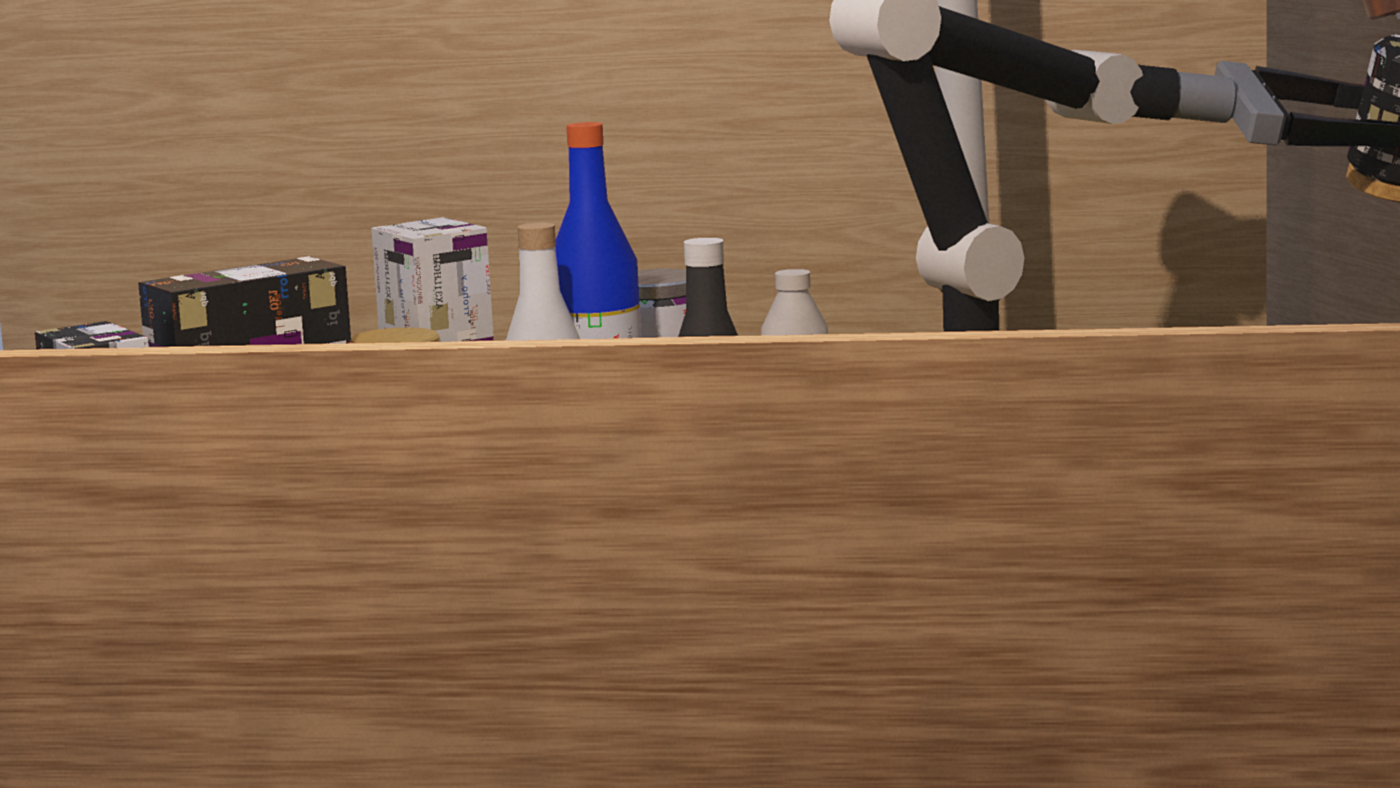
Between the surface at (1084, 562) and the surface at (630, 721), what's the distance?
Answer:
30 centimeters
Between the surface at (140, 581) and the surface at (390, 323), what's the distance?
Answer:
67 centimeters
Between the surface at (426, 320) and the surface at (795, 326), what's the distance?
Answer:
31 centimeters
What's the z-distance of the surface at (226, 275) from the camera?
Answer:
224 centimeters
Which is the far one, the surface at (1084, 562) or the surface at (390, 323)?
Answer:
the surface at (390, 323)
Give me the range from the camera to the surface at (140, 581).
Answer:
176 centimeters
